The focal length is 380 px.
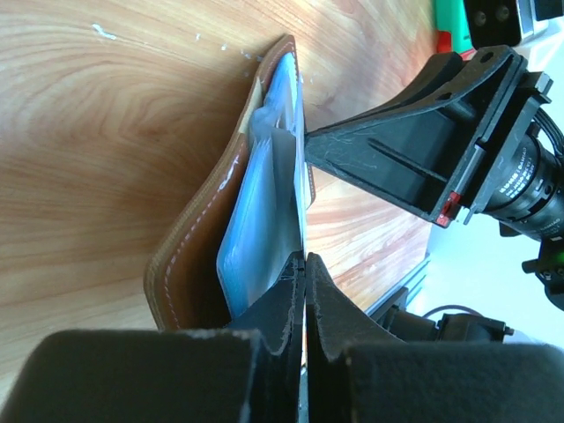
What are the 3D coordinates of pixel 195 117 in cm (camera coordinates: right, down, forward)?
(-3.4, -3.7, 15.3)

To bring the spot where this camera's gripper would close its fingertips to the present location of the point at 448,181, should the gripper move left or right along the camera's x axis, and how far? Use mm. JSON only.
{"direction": "right", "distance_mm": 80}

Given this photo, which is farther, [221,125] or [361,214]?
[361,214]

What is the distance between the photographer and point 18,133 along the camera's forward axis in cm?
10.3

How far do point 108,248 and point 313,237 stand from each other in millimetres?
158

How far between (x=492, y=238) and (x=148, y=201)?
705 mm

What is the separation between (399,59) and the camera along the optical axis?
33.6cm

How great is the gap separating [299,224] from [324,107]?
11.4cm

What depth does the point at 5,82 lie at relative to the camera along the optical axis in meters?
0.099

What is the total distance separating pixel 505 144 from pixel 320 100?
10.8 centimetres

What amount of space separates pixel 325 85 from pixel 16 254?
0.184 metres

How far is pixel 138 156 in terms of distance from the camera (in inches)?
5.34

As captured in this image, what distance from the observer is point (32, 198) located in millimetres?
110

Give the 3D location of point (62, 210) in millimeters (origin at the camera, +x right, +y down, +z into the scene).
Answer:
(-65, 0, 118)

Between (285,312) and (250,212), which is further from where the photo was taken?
(250,212)

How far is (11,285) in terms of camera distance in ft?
0.362

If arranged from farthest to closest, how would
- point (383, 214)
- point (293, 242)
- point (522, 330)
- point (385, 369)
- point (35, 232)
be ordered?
point (522, 330) > point (383, 214) > point (293, 242) > point (35, 232) > point (385, 369)

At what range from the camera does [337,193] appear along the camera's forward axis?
289 millimetres

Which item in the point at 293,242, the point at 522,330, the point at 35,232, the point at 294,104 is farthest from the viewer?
the point at 522,330

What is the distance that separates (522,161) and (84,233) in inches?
8.83

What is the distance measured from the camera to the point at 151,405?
3.0 cm

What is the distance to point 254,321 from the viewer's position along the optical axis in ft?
0.270

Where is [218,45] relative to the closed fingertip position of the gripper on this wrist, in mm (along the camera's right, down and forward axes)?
(-34, -85, 5)

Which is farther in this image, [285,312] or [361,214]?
[361,214]

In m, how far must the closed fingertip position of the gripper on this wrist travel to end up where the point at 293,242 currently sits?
0.009

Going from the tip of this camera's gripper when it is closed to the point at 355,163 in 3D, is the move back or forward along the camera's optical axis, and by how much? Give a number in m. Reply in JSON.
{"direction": "forward", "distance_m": 0.051}

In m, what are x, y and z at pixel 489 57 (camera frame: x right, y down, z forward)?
(0.112, -0.083, 0.198)
